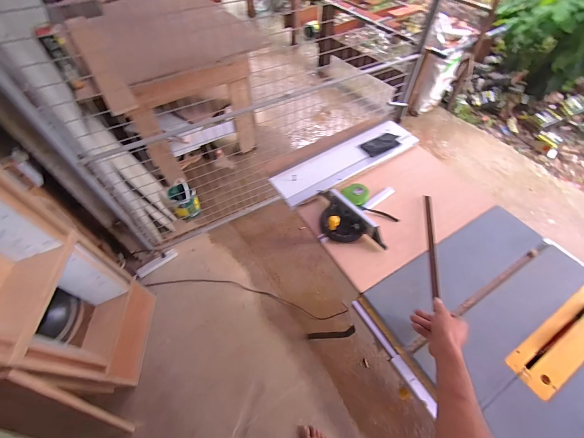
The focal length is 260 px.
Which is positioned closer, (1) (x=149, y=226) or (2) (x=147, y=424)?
(2) (x=147, y=424)

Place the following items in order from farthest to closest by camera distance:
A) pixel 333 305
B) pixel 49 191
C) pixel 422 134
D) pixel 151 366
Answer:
pixel 422 134
pixel 333 305
pixel 151 366
pixel 49 191

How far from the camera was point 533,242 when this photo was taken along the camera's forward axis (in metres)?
0.765

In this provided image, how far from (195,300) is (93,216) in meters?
0.653

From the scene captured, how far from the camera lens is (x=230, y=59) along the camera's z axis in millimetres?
1639

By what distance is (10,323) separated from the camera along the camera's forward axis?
0.713m

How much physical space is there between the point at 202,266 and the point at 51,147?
0.945m

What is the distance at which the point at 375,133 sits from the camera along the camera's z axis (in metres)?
1.019

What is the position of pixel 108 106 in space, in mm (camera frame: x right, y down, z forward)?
(-847, -519, 1223)

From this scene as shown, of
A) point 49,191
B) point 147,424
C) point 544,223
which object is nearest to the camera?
point 49,191

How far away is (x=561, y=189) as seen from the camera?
192.4cm

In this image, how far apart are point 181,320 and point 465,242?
1.352 meters

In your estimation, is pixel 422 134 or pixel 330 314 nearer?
pixel 330 314

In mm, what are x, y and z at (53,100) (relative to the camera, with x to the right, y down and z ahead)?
(-774, -385, 860)

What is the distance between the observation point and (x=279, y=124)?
6.659 feet

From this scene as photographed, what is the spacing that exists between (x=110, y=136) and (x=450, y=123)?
2.621 meters

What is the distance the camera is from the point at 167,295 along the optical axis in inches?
57.39

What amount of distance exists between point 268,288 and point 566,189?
88.43 inches

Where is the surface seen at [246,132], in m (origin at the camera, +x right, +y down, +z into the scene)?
(-0.355, -0.683, 2.081)

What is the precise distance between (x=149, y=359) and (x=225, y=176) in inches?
39.29

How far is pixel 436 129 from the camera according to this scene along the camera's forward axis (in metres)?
2.361

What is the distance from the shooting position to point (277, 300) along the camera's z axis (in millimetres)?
1561

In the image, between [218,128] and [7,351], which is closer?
[7,351]
